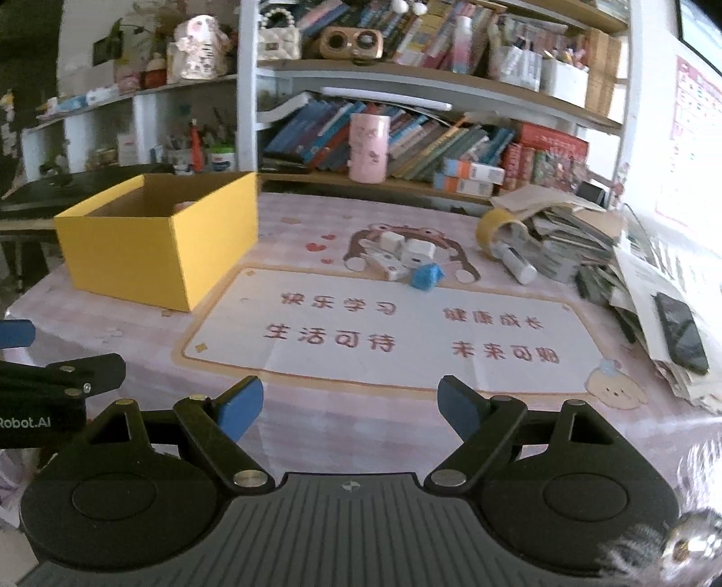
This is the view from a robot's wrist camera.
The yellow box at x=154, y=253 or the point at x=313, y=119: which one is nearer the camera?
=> The yellow box at x=154, y=253
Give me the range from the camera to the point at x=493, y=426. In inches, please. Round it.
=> 3in
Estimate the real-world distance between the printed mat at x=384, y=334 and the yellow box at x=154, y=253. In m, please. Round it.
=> 0.27m
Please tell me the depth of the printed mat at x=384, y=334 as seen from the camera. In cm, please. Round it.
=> 36cm
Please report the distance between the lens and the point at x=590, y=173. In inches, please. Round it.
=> 27in
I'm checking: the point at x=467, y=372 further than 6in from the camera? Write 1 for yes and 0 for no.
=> 1
